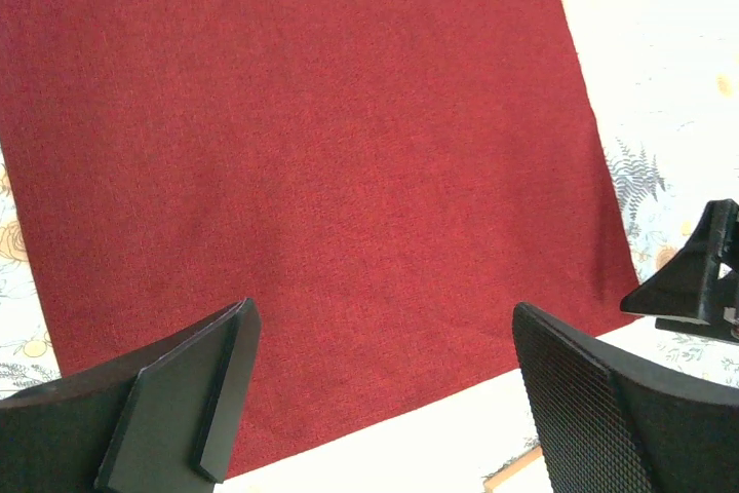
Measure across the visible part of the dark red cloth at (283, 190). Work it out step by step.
Physical span ≈ 49.4 cm
Opposite edges: (30, 255), (591, 113)
Span in the image = √((591 - 30)² + (255 - 113)²) = 579 px
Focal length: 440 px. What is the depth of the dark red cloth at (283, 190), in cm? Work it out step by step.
Distance from the camera = focal length · physical span / span in the image = 440 · 49.4 / 579 = 37.5 cm
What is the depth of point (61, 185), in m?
0.280
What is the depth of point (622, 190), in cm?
46.5
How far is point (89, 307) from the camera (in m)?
0.278
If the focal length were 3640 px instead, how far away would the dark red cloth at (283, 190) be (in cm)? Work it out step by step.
Distance from the camera = focal length · physical span / span in the image = 3640 · 49.4 / 579 = 310.6 cm
